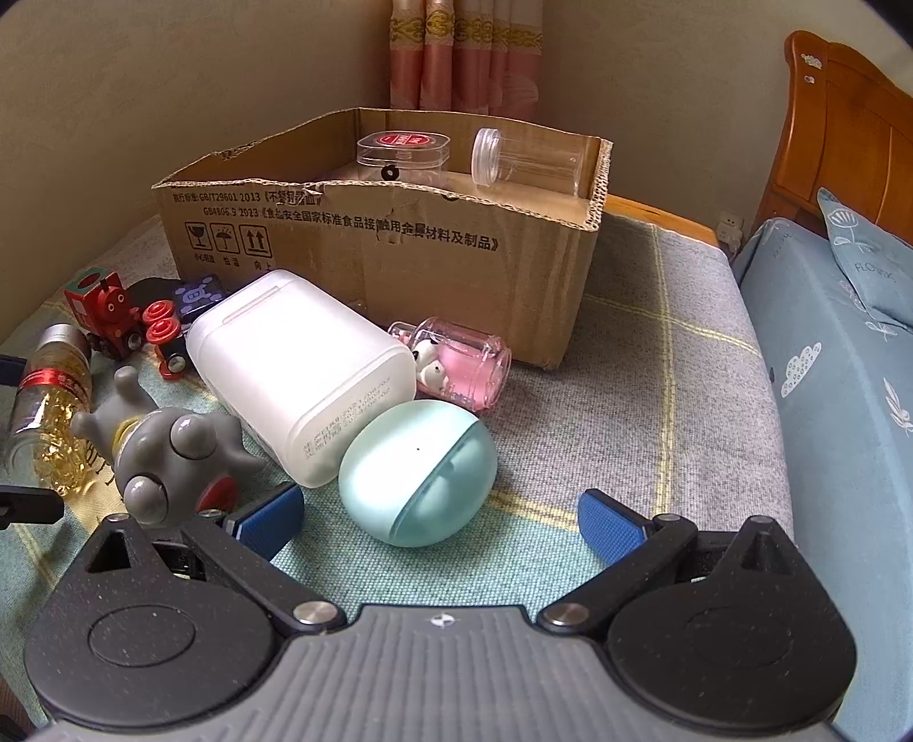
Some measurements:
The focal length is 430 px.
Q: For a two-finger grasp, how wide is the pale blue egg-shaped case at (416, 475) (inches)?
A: I'd put it at 1.9 inches.
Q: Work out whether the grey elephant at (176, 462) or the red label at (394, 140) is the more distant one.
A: It's the red label.
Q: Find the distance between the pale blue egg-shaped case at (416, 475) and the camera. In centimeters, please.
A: It's about 13.5 centimeters away.
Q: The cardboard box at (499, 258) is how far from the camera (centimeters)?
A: Roughly 16.3 centimeters from the viewpoint.
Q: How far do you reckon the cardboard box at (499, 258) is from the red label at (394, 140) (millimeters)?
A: Looks like 222 millimeters.
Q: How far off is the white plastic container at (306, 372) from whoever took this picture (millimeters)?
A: About 140 millimeters.
